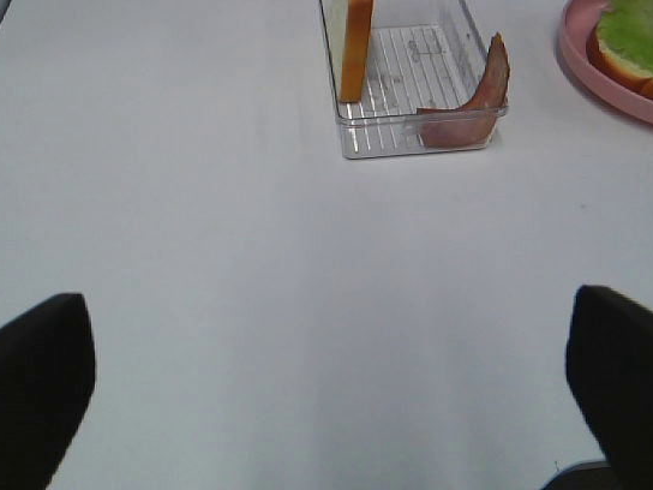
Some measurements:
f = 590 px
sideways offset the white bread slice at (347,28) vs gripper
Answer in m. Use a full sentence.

The left-right offset of the white bread slice at (347,28) with respect to the end effector is 0.019 metres to the right.

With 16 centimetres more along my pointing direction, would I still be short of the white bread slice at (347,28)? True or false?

True.

